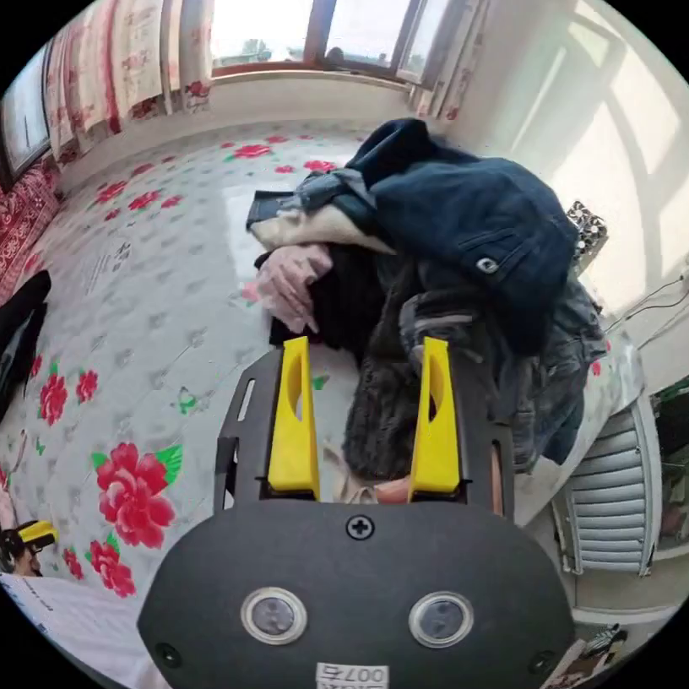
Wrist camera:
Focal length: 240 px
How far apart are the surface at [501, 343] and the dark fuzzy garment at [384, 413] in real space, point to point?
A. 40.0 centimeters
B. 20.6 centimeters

B

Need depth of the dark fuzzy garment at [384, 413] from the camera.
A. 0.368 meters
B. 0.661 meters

A

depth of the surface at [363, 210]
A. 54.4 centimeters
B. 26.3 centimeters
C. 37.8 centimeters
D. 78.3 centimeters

C

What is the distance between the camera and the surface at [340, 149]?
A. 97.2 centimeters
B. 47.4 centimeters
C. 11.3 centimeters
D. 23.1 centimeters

A

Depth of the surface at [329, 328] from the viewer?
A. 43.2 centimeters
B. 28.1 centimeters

A

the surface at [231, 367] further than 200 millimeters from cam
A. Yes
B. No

A

